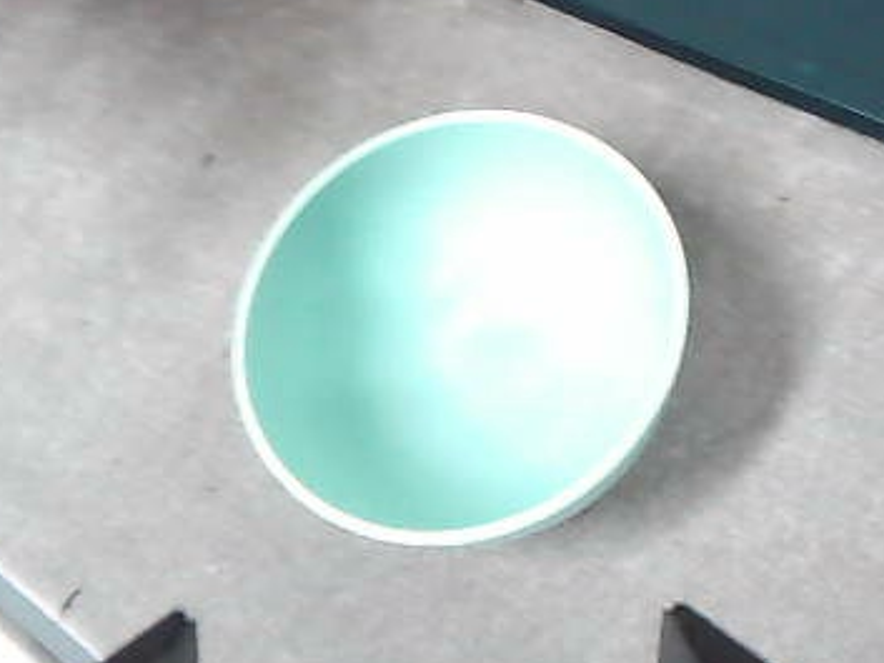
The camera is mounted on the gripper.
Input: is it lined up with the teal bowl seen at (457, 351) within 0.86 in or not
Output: no
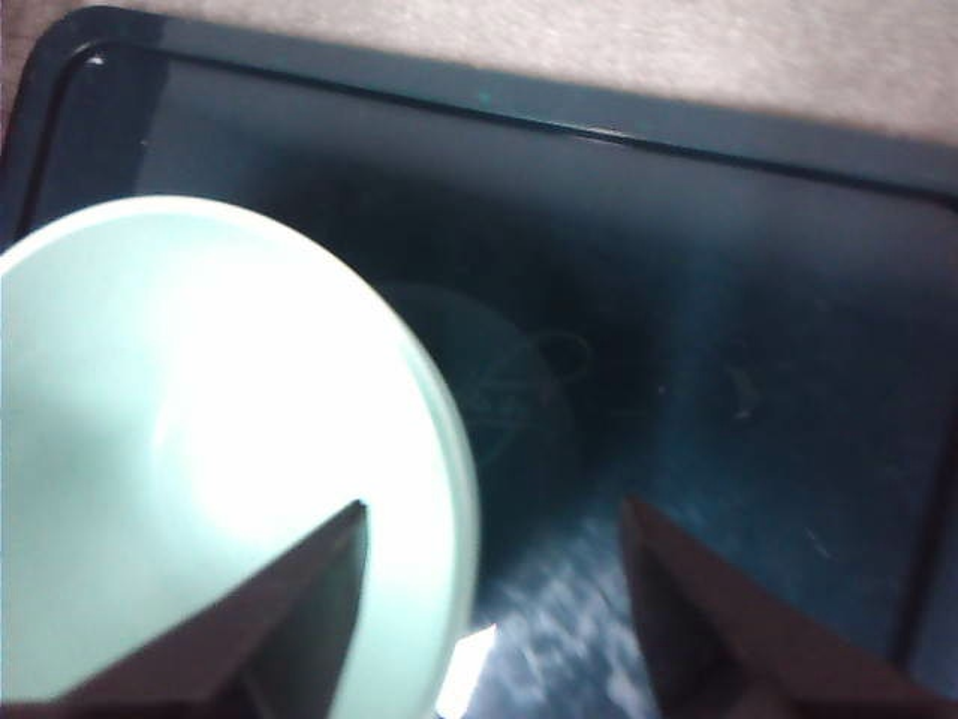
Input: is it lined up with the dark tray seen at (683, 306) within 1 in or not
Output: no
